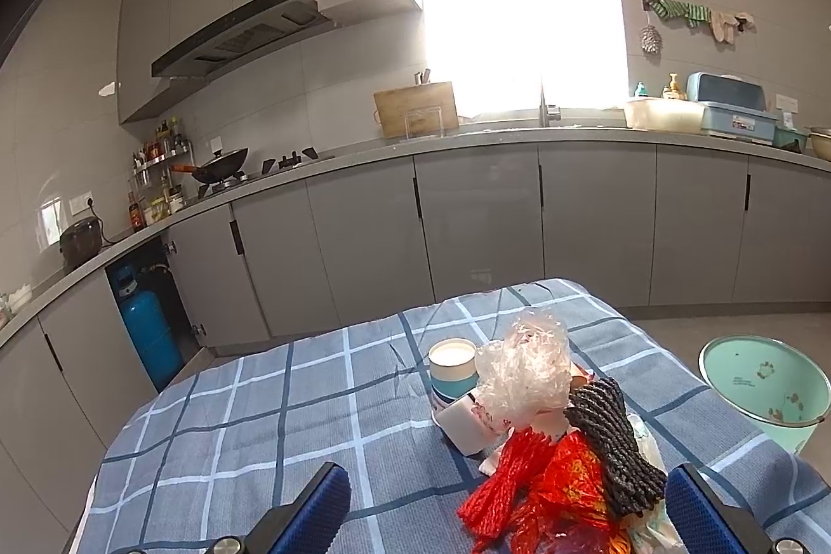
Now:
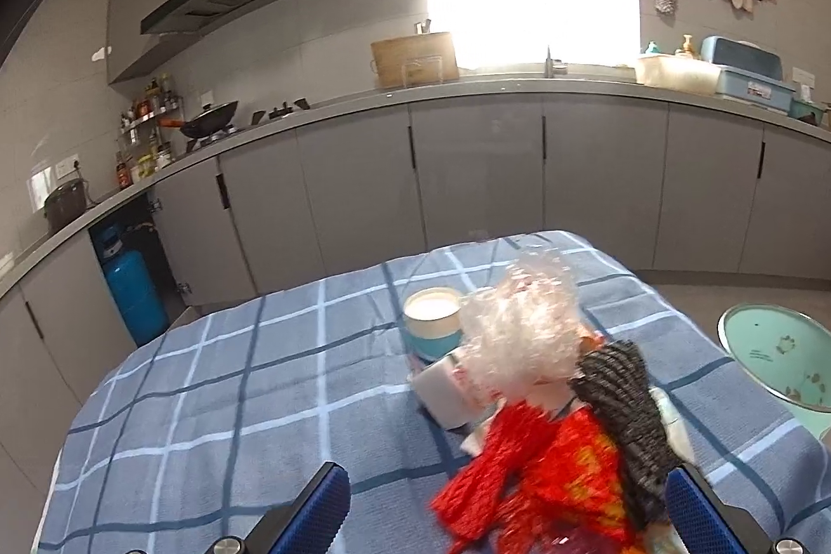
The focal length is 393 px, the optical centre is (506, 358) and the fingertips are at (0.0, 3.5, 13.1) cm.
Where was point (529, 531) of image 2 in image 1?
[536, 531]
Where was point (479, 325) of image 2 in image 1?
[492, 370]
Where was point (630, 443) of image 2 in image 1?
[607, 454]
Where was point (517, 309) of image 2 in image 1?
[522, 357]
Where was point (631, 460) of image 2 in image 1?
[609, 466]
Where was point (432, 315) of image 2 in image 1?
[452, 361]
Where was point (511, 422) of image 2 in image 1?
[520, 446]
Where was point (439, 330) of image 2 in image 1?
[458, 374]
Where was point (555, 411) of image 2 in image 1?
[555, 436]
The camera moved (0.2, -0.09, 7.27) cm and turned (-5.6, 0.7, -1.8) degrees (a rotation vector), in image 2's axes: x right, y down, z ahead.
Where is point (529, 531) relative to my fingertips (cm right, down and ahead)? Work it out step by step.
Match in image 1: (536, 531)
Lens distortion: small
With the camera's turn undone = (536, 531) rotated by (5.6, -0.7, 1.8) degrees = (526, 488)
Shift in y = 488 - 531 = -43 px
Pixels from centre = 488 - 358 = 130 px
Depth = (focal length * move down - pixels from centre * move ahead) / shift = (393 * (-0.09) - 130 * 7.27) / (-43) = (-35.37 - 945.1) / (-43) = -980.47 / (-43) = 22.8 cm
Right of the camera ≈ 1.4 cm
Down from the camera ≈ 10.8 cm
Offset = (right, down, depth) - fingertips = (1.4, 10.8, 22.8) - (0.0, 3.5, 13.1) = (1.4, 7.3, 9.7) cm
If I closed now, would that point be between the fingertips? no
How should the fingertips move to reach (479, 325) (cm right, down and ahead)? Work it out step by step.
Match in image 1: (492, 370)
Lens distortion: small
With the camera's turn undone = (492, 370) rotated by (5.6, -0.7, 1.8) degrees = (487, 331)
Shift in x = 487 - 479 = 8 px, too small to triangulate
Depth ≈ 25.1 cm
Right of the camera = (x - centre x) * depth / focal length = (479 - 506) * 25.1 / 393 = -1.7 cm
Down from the camera = (y - centre y) * depth / focal length = (325 - 358) * 25.1 / 393 = -2.1 cm
Offset = (right, down, depth) - fingertips = (-1.7, -2.1, 25.1) - (0.0, 3.5, 13.1) = (-1.7, -5.6, 12.0) cm
If I closed now, would that point be between the fingertips? no
